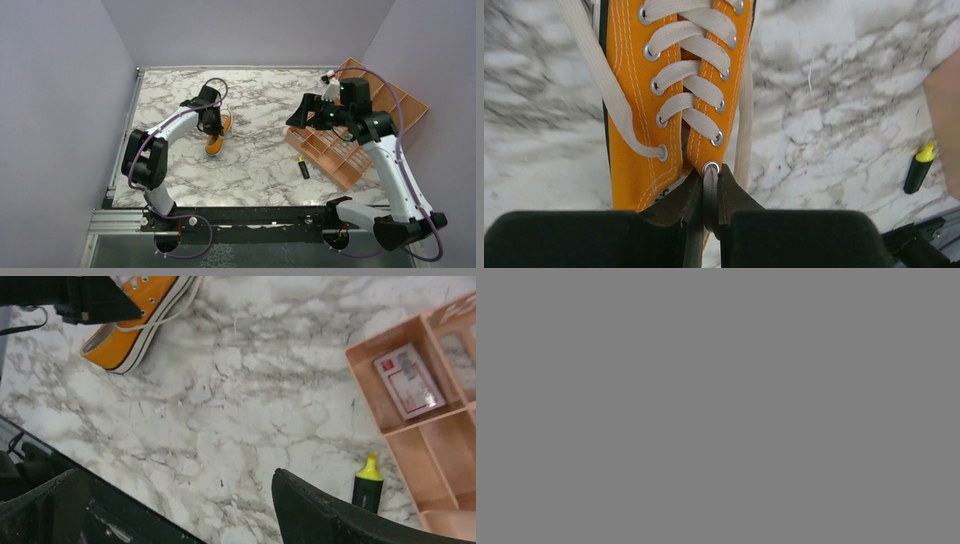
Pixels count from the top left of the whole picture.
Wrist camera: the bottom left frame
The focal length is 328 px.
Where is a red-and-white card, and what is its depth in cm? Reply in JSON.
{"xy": [408, 380], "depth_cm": 32.3}
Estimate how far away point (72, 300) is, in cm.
35.3
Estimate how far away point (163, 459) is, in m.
0.51
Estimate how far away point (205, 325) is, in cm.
46.0
